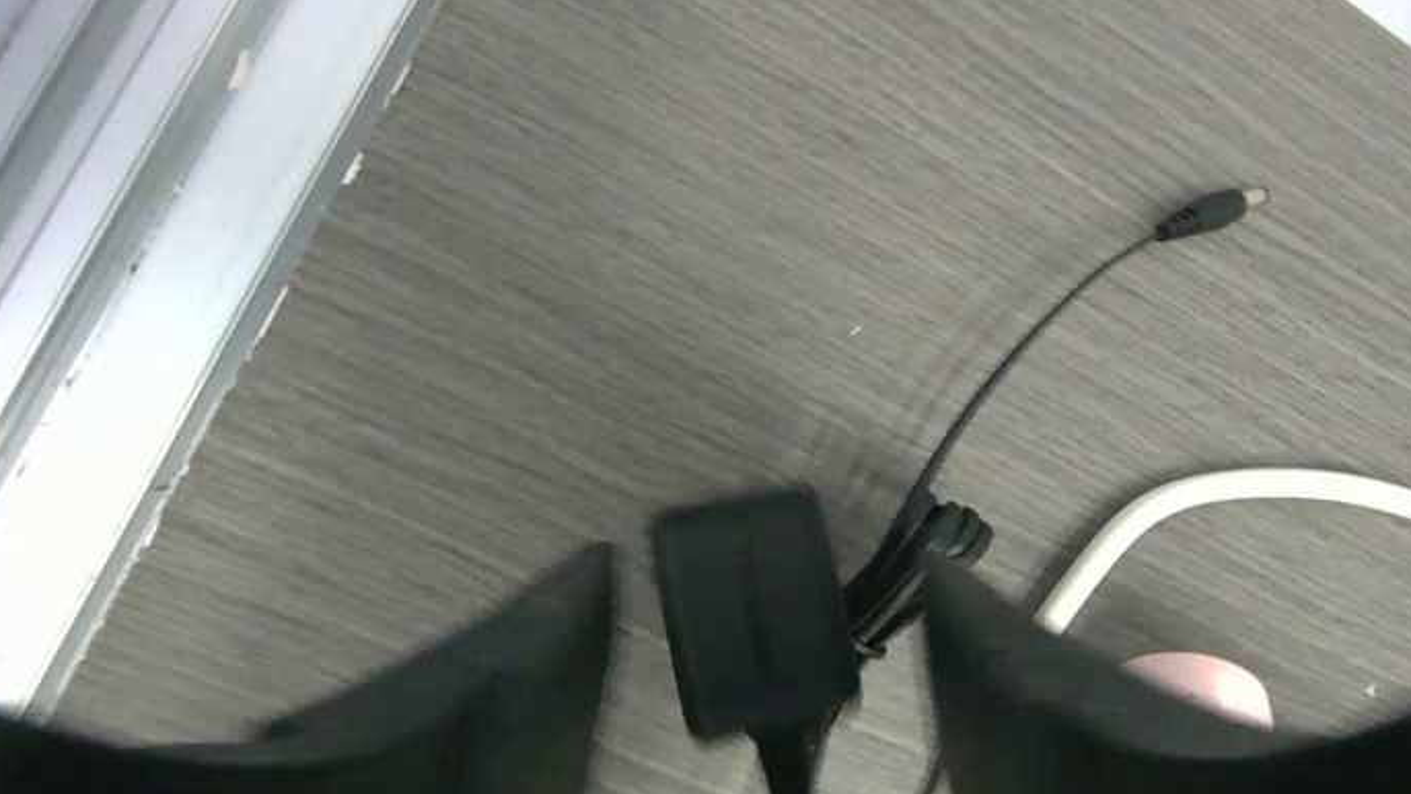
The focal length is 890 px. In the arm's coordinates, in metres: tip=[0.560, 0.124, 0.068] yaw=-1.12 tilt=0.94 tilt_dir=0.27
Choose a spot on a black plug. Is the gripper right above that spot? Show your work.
Black plug: at (741, 616)
Spot straight below the gripper: (755, 561)
Error right in the image ~ -0.002 m
Error up in the image ~ -0.009 m
Image right, in the arm's axes = (cos(yaw), sin(yaw)) = (cos(-1.12), sin(-1.12)) = (0.436, -0.900)
Image up, in the arm's axes = (-sin(yaw), cos(yaw)) = (0.900, 0.436)
Move = error right * image right + error up * image up = -0.002 * (0.436, -0.900) + (-0.009) * (0.900, 0.436) = (-0.009, -0.002) m
New position = tip + move = (0.560, 0.124) + (-0.009, -0.002) = (0.551, 0.122) m
Length of the move = sqrt((-0.009)**2 + (-0.002)**2) = 0.009 m
Lined up (within 0.02 m)? 0.009 < 0.02, so yes
